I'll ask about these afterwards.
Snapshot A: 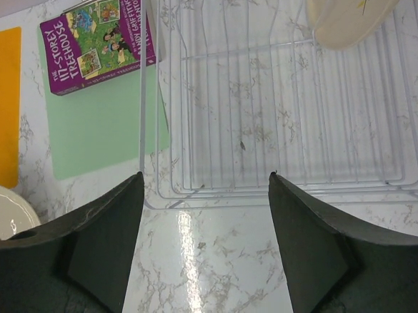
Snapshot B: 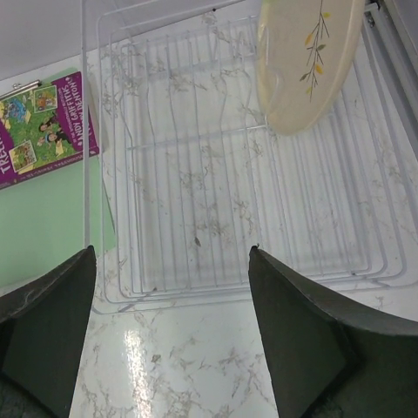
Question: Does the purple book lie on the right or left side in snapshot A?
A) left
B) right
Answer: A) left

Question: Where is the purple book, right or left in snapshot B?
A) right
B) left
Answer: B) left

